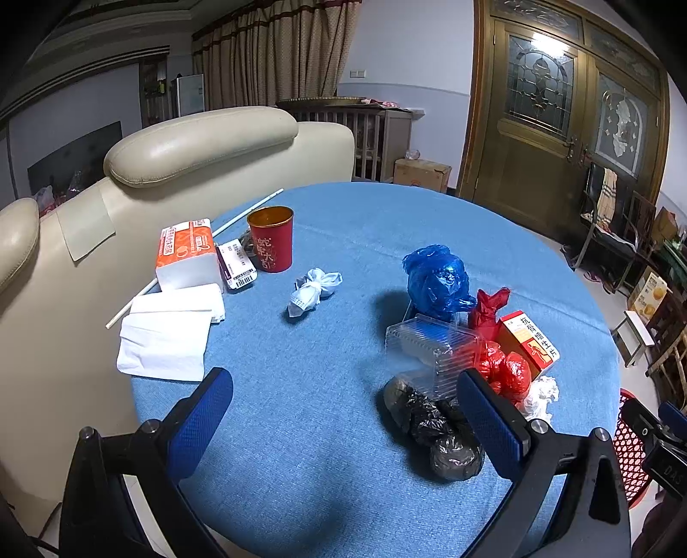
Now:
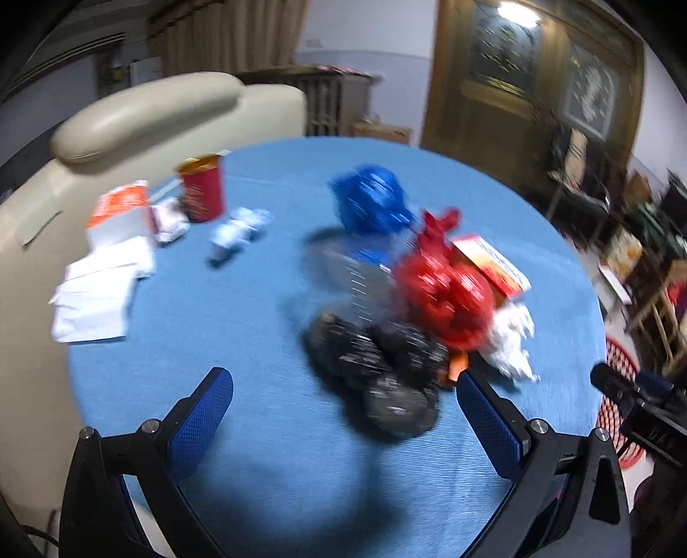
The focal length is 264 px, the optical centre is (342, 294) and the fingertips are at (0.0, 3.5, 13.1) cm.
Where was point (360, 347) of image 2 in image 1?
[432, 415]
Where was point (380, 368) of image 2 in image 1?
[444, 431]
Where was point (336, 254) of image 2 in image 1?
[408, 329]
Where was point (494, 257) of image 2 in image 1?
[534, 333]
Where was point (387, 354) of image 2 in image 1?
[450, 420]
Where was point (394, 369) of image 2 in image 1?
[454, 431]
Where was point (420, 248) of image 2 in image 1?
[477, 327]
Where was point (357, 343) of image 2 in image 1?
[429, 411]
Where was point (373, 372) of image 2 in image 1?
[440, 434]
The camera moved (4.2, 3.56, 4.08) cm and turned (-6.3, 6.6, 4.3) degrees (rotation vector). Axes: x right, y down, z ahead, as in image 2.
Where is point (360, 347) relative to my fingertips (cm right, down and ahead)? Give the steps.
Match in image 1: (432, 415)
Lens distortion: too large to triangulate
Depth ≈ 15.3 cm
Right of the camera = (x - centre x) × depth / focal length = (360 - 342) × 15.3 / 264 = 1.0 cm
Down from the camera = (y - centre y) × depth / focal length = (347 - 294) × 15.3 / 264 = 3.1 cm
Offset = (right, down, depth) - fingertips = (1.0, 3.1, 15.3) - (0.0, 3.5, 13.1) = (1.0, -0.4, 2.2) cm
Between the fingers? no
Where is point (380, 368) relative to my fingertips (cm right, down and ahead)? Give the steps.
Match in image 1: (444, 431)
Lens distortion: too large to triangulate
Depth ≈ 14.6 cm
Right of the camera = (x - centre x) × depth / focal length = (380 - 342) × 14.6 / 264 = 2.1 cm
Down from the camera = (y - centre y) × depth / focal length = (368 - 294) × 14.6 / 264 = 4.1 cm
Offset = (right, down, depth) - fingertips = (2.1, 4.1, 14.6) - (0.0, 3.5, 13.1) = (2.1, 0.6, 1.5) cm
Between the fingers? maybe
